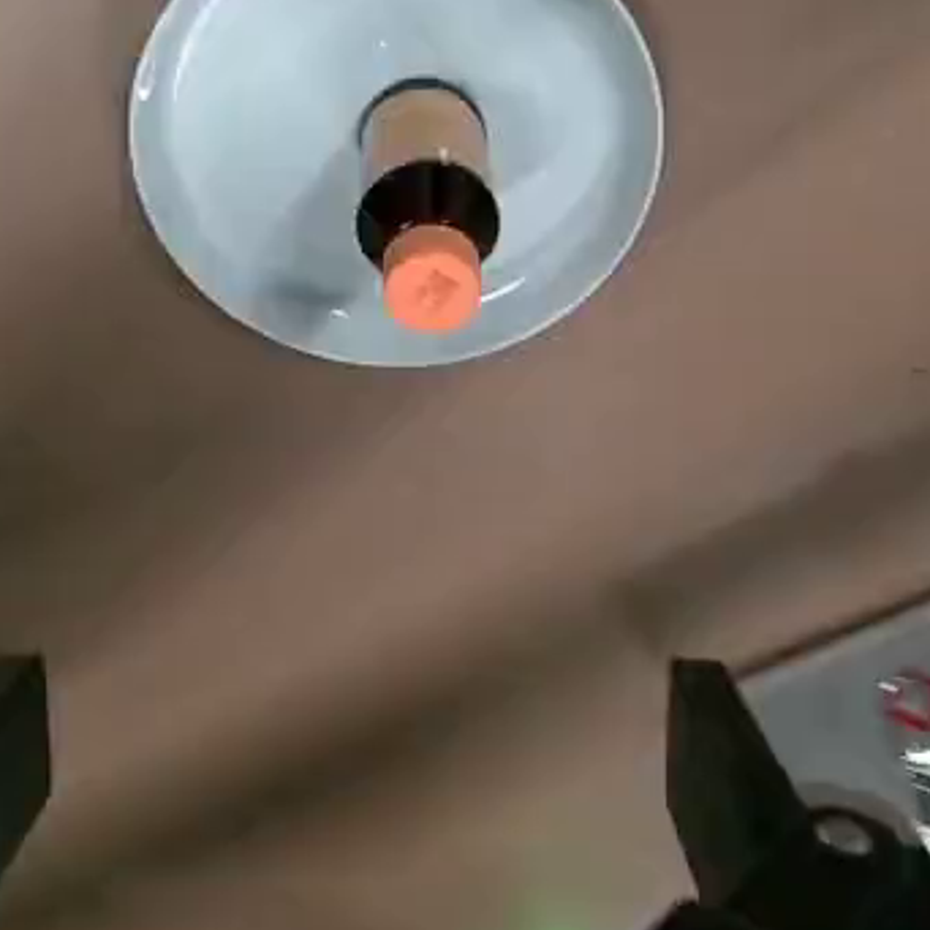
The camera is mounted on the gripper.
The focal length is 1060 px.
Q1. Given the gripper's current pointing direction, how far ahead of the fingertips is the gray plate seen at (267, 115)?
A1. 22.6 cm

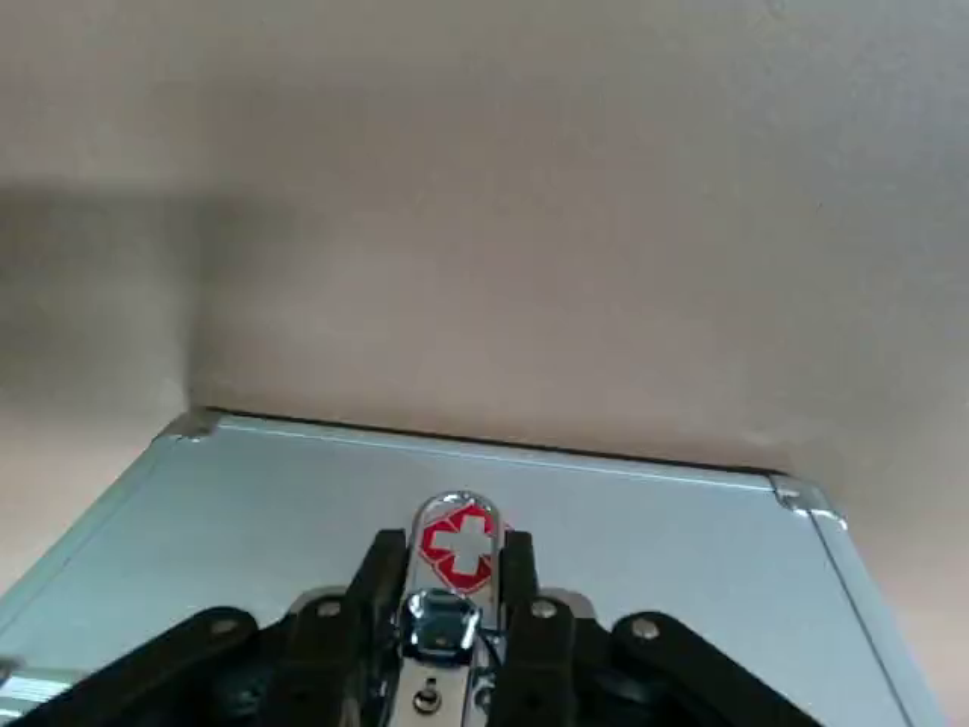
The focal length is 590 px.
Q2. Given the gripper's current pointing direction, how far ahead of the fingertips is the red-cross latch seen at (458, 546)?
A2. 0.9 cm

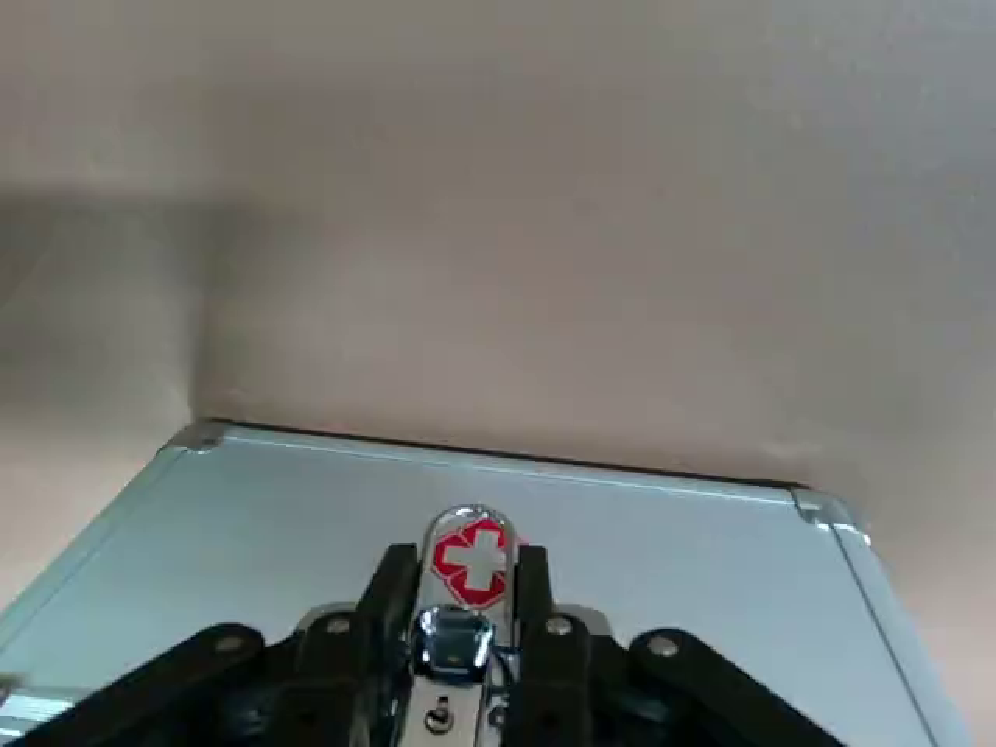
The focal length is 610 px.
Q3. Given the gripper's current pointing direction, how far ahead of the fingertips is the metal latch seen at (473, 562)?
A3. 0.8 cm

